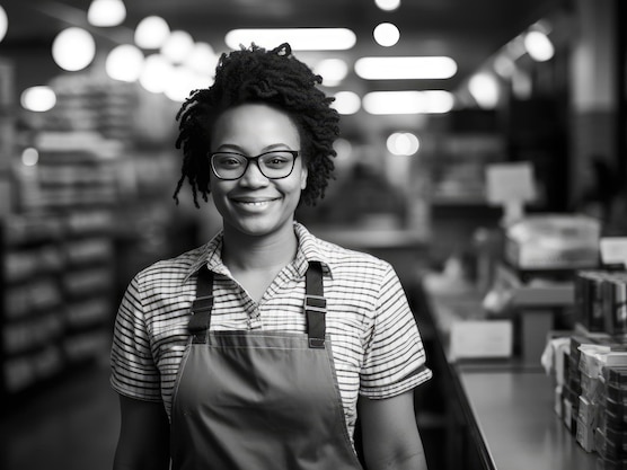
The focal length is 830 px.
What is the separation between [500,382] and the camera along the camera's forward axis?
3.00 m

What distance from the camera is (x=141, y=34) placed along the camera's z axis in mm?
7174

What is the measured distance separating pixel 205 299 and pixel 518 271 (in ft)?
6.13

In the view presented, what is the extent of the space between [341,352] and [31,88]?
12.0m

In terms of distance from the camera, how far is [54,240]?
746cm

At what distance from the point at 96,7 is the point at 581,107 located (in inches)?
215

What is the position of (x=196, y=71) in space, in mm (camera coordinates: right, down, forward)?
(-1472, -2062, 10475)

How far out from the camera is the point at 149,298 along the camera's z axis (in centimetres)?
202

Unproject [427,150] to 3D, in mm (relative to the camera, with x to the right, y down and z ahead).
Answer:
(1288, -952, 9339)

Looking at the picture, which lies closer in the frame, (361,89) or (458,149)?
(458,149)

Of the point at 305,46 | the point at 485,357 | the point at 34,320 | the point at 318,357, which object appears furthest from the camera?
the point at 305,46

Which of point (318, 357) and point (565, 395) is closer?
point (318, 357)

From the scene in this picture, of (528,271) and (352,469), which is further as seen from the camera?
(528,271)

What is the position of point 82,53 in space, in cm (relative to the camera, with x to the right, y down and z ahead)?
(-196, -154, 707)

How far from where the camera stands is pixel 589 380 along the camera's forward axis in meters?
2.15

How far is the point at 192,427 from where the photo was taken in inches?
74.5

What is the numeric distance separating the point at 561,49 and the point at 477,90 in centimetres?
573

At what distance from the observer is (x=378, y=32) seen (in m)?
9.91

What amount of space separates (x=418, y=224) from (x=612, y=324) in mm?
8068

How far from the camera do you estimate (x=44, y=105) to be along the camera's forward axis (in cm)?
1281

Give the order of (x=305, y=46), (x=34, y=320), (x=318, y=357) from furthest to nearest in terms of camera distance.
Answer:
(x=305, y=46) > (x=34, y=320) > (x=318, y=357)

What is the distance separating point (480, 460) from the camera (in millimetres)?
2260

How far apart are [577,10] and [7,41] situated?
8.37 metres
